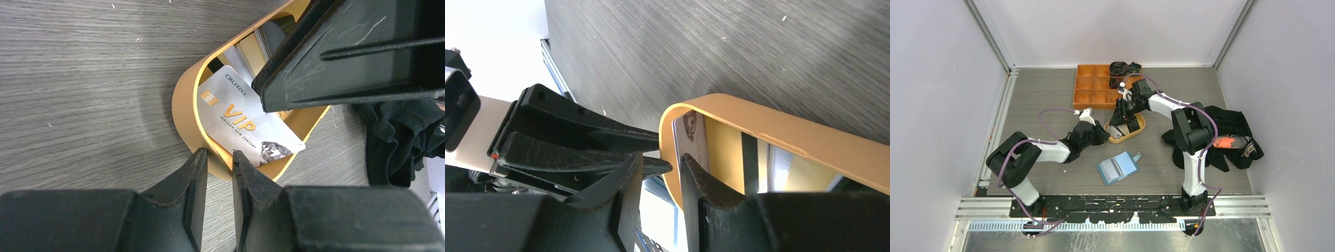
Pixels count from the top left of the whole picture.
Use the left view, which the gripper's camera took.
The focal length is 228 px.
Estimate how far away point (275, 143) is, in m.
0.168
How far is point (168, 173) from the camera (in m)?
0.166
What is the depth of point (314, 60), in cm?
10.7
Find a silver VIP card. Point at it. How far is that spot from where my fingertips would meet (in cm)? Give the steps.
Where the fingertips would meet: pixel (218, 155), depth ≈ 14.9 cm
Silver VIP card: pixel (241, 123), depth ≈ 16.5 cm
Ahead = object depth - fingertip depth = 16.5 - 14.9 = 1.6 cm
Right of the fingertips ≈ 1.6 cm
Down from the fingertips ≈ -2.1 cm
Distance = √(ahead² + right² + down²) = √(1.6² + 1.6² + (-2.1)²) = 3.1 cm
